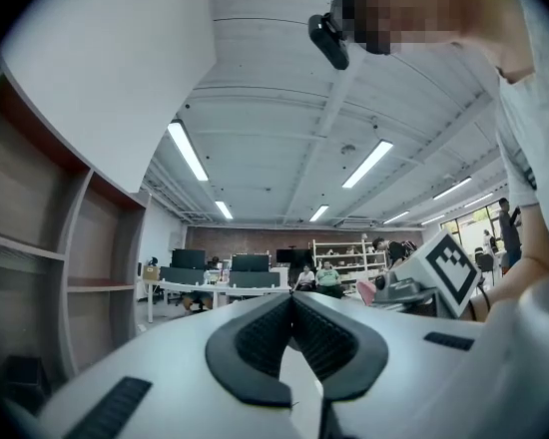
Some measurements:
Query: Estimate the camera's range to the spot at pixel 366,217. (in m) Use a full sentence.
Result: The estimated depth of the spot at pixel 366,217 from the camera is 4.90 m.
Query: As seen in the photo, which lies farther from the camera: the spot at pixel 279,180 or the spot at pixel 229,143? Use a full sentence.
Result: Between the spot at pixel 279,180 and the spot at pixel 229,143, the more distant from the lens is the spot at pixel 279,180.
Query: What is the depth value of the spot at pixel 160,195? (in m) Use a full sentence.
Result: Relative to the camera, the spot at pixel 160,195 sits at a depth of 3.49 m.
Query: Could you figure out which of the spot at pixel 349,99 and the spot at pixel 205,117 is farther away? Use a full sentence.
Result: Measured from the camera, the farther of the spot at pixel 349,99 and the spot at pixel 205,117 is the spot at pixel 205,117.
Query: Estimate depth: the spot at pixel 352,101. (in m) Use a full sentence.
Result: The spot at pixel 352,101 appears at a camera distance of 1.39 m.
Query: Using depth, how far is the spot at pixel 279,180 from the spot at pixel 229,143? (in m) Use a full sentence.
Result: The straight-line distance between the spot at pixel 279,180 and the spot at pixel 229,143 is 1.34 m.
